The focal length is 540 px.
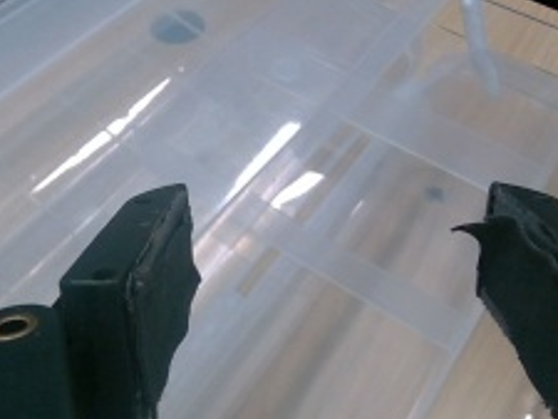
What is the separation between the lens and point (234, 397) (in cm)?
30.9

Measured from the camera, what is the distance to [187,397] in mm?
309

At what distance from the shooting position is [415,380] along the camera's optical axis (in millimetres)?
316

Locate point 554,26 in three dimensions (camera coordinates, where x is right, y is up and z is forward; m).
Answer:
(0.263, 0.175, 0.507)

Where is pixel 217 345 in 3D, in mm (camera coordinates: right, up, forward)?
(-37, -83, 326)

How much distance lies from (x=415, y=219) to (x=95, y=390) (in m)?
0.33

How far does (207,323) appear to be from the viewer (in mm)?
334

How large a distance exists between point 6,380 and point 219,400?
0.26 m

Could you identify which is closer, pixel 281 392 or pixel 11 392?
pixel 11 392

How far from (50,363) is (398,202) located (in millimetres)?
345

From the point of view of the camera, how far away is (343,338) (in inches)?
13.02

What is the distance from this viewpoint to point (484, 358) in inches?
12.79

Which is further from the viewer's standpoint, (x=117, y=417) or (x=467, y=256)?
(x=467, y=256)

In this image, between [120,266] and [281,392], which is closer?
[120,266]

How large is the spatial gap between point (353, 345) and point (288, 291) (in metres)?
0.05

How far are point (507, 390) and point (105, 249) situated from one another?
0.30 metres

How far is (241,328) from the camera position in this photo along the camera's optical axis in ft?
1.09

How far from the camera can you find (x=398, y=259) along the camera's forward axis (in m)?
0.36

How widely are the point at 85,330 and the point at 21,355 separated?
0.01 meters

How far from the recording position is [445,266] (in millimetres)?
361

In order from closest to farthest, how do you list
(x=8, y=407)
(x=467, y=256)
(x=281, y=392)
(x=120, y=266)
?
(x=8, y=407)
(x=120, y=266)
(x=281, y=392)
(x=467, y=256)

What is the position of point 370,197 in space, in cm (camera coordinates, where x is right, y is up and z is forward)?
(6.7, 0.9, 39.1)

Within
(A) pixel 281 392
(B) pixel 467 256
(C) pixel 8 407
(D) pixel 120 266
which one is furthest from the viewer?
(B) pixel 467 256
